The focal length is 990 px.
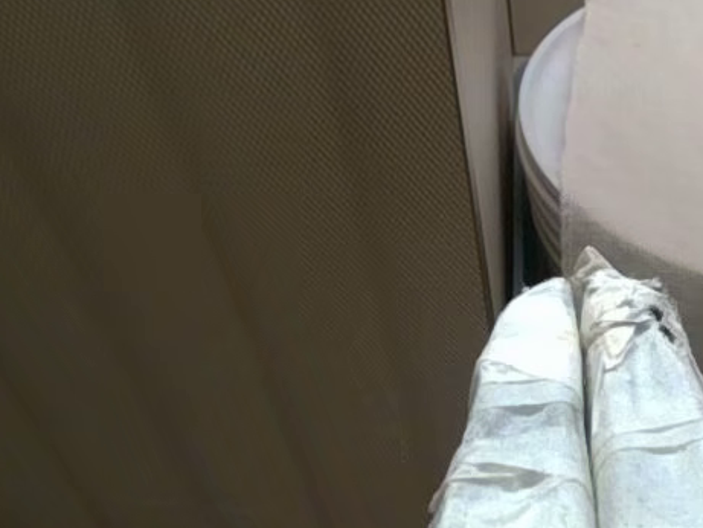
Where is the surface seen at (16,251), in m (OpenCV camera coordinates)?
(-0.097, -0.003, 0.307)

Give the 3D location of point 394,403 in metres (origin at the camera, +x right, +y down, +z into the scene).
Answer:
(0.015, 0.048, 0.332)

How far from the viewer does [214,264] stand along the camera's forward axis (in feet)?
0.987

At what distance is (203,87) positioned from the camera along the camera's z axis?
0.262 meters

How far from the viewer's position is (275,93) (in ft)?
0.854

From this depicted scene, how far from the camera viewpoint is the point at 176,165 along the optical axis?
0.916ft

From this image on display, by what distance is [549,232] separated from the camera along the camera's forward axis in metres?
0.386

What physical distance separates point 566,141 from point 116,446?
0.689 ft

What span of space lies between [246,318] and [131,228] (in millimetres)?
44

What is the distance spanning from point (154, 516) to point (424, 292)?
16.3 cm

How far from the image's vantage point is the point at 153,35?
0.255 m

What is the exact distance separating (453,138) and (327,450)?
14.0 centimetres

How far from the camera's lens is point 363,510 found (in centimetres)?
37.3

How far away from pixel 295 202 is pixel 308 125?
0.026 metres

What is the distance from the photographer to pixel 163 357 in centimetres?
33.0

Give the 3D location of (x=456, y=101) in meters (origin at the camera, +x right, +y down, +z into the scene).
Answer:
(0.028, -0.041, 0.253)

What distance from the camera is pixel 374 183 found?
274mm
